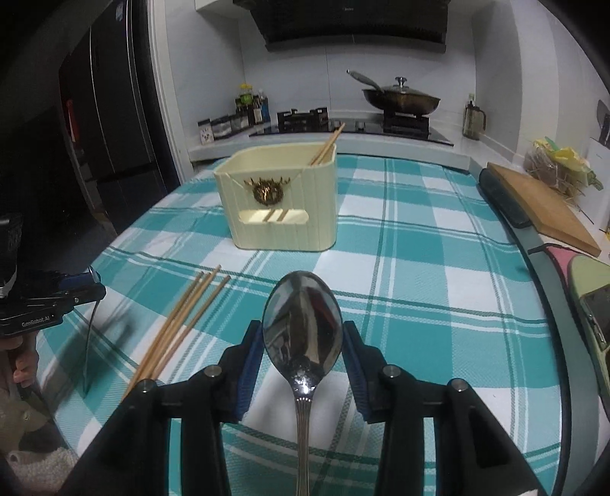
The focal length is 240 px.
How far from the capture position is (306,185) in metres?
0.268

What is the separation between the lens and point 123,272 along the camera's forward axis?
1.124 feet

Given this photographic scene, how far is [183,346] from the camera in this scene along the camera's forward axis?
230 mm

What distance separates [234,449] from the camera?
14.8cm

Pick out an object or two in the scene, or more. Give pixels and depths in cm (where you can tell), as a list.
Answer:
- cream ribbed utensil holder (282,213): 29.9 cm
- oval spoon (302,316)

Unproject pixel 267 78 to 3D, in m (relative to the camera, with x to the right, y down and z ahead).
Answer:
(-0.193, -1.045, 1.005)

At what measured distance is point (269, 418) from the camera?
171mm

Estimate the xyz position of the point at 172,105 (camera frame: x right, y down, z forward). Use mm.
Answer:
(-498, -612, 651)

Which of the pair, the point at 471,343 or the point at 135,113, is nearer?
the point at 471,343

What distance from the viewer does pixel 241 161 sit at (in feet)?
1.146

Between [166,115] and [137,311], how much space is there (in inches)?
31.13

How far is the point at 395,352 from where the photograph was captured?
206 millimetres

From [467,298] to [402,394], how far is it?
247 mm

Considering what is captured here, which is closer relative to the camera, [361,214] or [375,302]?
[375,302]

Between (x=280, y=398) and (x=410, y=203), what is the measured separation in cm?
41.0

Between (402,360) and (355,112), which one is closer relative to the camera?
(402,360)

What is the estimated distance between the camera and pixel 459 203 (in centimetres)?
41.2

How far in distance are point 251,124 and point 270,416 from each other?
49.34 inches
